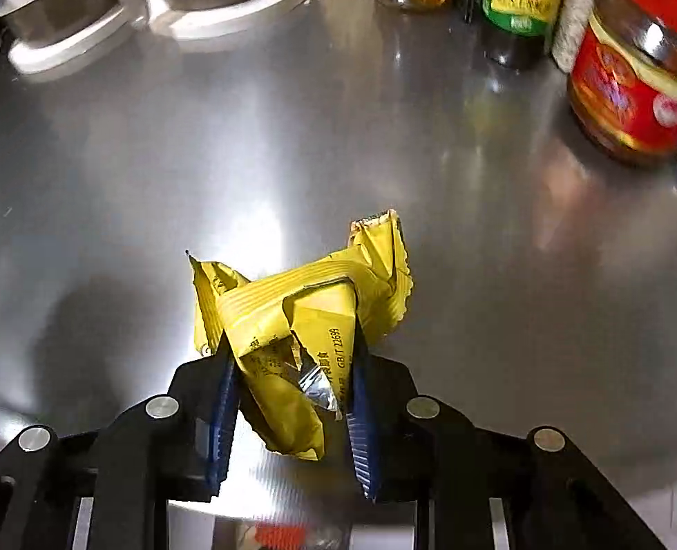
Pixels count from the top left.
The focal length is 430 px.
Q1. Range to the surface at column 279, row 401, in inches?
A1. 4.2 in.

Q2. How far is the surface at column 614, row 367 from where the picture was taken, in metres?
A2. 0.160 m.

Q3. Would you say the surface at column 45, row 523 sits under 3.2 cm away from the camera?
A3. No.

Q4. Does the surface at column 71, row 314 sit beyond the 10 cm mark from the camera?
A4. Yes.

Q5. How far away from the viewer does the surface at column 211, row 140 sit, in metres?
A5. 0.229 m.

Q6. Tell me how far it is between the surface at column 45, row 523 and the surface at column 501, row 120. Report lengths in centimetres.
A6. 26.1 cm.

